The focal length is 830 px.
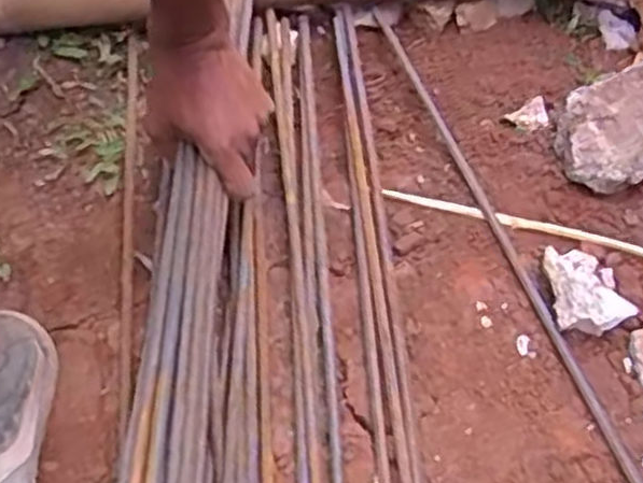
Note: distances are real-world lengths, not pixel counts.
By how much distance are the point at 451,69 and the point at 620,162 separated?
7.53 inches

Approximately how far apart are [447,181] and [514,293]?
107 mm

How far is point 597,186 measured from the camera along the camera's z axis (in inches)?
23.45

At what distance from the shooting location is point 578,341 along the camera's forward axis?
1.790 feet

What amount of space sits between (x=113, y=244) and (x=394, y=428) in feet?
0.850

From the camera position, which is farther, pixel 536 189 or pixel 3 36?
pixel 3 36

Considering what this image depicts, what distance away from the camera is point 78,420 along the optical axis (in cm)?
55.5

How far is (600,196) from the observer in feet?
1.955

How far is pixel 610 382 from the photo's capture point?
1.738 feet

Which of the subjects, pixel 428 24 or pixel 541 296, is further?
pixel 428 24

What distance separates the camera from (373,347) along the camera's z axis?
1.815 feet

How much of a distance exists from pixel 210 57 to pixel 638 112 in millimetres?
310

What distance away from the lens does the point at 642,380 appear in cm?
52.5

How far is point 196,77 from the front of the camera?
540 mm

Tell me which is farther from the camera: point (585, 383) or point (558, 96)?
point (558, 96)

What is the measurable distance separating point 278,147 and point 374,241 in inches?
4.45

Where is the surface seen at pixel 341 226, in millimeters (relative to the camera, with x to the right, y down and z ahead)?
(16, -11, 616)

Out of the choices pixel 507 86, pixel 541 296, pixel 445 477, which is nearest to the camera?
pixel 445 477

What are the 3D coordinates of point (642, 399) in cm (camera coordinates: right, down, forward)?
(20.6, 10.2, 52.2)

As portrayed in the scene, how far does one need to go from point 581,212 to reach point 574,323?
9.9 cm

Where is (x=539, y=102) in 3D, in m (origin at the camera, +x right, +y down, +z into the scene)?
(0.177, -0.113, 0.660)

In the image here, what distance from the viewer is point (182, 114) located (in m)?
0.542

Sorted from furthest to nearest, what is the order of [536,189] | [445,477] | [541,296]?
[536,189], [541,296], [445,477]
